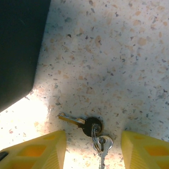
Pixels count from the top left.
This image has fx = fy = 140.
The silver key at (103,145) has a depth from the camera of 9.2 cm.
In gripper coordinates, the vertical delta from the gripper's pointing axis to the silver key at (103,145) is 0.5 cm down.
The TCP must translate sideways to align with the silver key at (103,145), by 0.7 cm right.
